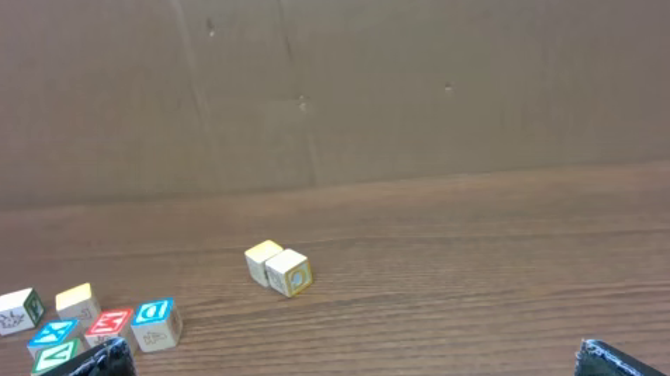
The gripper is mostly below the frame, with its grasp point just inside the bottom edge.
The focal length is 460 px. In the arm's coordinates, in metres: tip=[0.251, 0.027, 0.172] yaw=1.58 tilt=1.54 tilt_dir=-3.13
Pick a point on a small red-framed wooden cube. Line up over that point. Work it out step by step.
Small red-framed wooden cube: pixel (110, 327)
Where the gripper would land: below the picture
Offset right in the picture ≈ -0.232 m
Offset up in the picture ≈ 0.221 m
Picture right, in the arm's axes = (cos(yaw), sin(yaw)) = (cos(1.58), sin(1.58)) = (-0.009, 1.000)
Picture up, in the arm's axes = (-sin(yaw), cos(yaw)) = (-1.000, -0.009)
Move = offset right × picture right + offset up × picture up = -0.232 × (-0.009, 1.000) + 0.221 × (-1.000, -0.009) = (-0.219, -0.234) m
Goal = tip + move = (0.251, 0.027) + (-0.219, -0.234) = (0.032, -0.207) m
Length of the move = √((-0.219)² + (-0.234)²) = 0.320 m
Lined up already (within 0.02 m)? 0.320 ≥ 0.02, so no
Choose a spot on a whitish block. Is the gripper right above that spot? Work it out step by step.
Whitish block: pixel (288, 267)
Where the gripper would land: below the picture
Offset right in the picture ≈ -0.085 m
Offset up in the picture ≈ 0.282 m
Picture right, in the arm's axes = (cos(yaw), sin(yaw)) = (cos(1.58), sin(1.58)) = (-0.009, 1.000)
Picture up, in the arm's axes = (-sin(yaw), cos(yaw)) = (-1.000, -0.009)
Move = offset right × picture right + offset up × picture up = -0.085 × (-0.009, 1.000) + 0.282 × (-1.000, -0.009) = (-0.281, -0.088) m
Goal = tip + move = (0.251, 0.027) + (-0.281, -0.088) = (-0.030, -0.061) m
Length of the move = √((-0.281)² + (-0.088)²) = 0.294 m
Lined up (within 0.02 m)? 0.294 ≥ 0.02, so no
